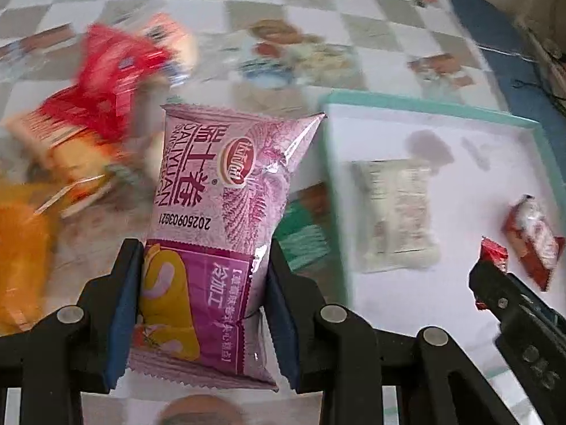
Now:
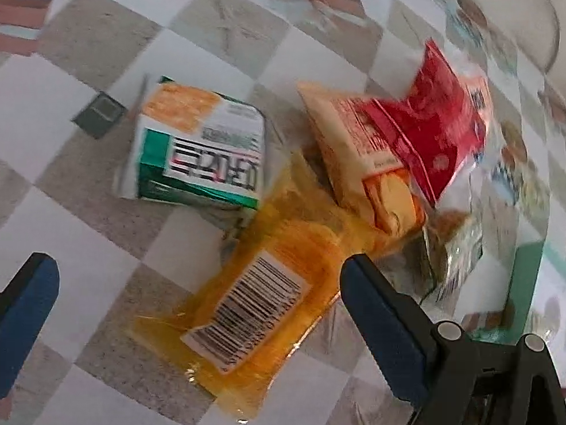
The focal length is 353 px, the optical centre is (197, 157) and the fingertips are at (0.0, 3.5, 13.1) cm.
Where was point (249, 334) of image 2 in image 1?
out of view
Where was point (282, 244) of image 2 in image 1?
out of view
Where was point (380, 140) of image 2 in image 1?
[59, 123]
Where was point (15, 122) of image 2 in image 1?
out of view
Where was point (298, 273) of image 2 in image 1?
out of view
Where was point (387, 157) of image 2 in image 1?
[65, 130]
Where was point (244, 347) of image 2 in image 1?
out of view
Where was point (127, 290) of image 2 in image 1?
out of view
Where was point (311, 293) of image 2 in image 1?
[4, 243]
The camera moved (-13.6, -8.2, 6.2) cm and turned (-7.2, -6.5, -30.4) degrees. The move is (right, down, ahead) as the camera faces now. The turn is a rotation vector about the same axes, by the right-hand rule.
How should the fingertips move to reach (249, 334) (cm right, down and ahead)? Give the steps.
Match in image 1: out of view, so can't triangulate
Depth ≈ 11.8 cm
Right of the camera ≈ 1.9 cm
Down from the camera ≈ 6.5 cm
Offset = (right, down, depth) - fingertips = (1.9, 6.5, 11.8) - (0.0, 3.5, 13.1) = (1.9, 3.0, -1.3) cm
Would the fingertips close on that exact spot? no
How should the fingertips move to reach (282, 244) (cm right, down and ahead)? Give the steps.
Match in image 1: out of view, so can't triangulate
Depth ≈ 13.5 cm
Right of the camera ≈ 3.4 cm
Down from the camera ≈ 3.4 cm
Offset = (right, down, depth) - fingertips = (3.4, 3.4, 13.5) - (0.0, 3.5, 13.1) = (3.4, -0.1, 0.4) cm
Would the fingertips close on that exact spot? maybe
